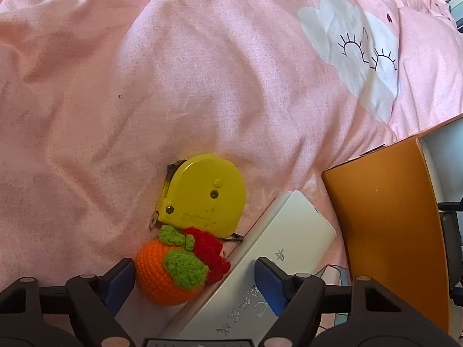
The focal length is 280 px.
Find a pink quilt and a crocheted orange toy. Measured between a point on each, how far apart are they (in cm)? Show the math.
Pink quilt: pixel (55, 76), depth ~ 15.0 cm
Crocheted orange toy: pixel (170, 273), depth ~ 14.3 cm
Difference across the image ~ 14.2 cm
Depth difference = 15.0 - 14.3 = 0.7 cm
Total distance = sqrt(difference across the image**2 + depth difference**2) = sqrt(14.2**2 + 0.7**2) = 14.2 cm
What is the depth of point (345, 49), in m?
0.237
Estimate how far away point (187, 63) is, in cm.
17.3
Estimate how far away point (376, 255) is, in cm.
18.8
